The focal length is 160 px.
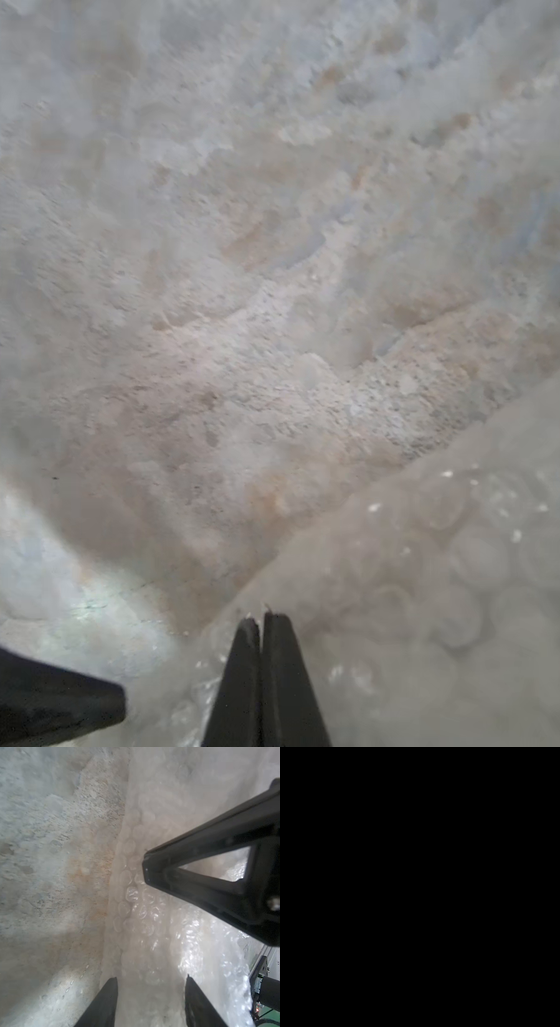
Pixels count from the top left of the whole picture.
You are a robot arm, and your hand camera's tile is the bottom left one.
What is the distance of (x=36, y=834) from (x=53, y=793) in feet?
0.088

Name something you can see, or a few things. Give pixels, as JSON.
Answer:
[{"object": "bubble wrap", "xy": [147, 916]}]

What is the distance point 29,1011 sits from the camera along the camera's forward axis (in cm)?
9.5

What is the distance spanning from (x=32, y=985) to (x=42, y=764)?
4.78 inches

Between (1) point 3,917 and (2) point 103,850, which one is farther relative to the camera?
(2) point 103,850

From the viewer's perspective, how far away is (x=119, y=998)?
0.409 ft

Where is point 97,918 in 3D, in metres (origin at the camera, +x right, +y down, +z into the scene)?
(-0.030, 0.022, 0.119)

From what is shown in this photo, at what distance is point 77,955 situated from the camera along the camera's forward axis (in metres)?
0.110

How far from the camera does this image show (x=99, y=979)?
12.0 cm

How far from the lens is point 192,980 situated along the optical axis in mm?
84

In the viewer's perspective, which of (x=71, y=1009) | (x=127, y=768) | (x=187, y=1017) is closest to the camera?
(x=187, y=1017)

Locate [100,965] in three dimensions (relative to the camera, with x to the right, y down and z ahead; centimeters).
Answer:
(-2.9, 5.5, 12.0)

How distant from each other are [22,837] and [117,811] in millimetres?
66

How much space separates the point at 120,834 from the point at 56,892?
0.062 metres

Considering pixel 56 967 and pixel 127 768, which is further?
pixel 127 768

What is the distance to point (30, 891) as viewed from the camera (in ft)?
0.316

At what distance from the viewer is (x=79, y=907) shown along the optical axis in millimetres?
111

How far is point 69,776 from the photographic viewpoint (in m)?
0.108
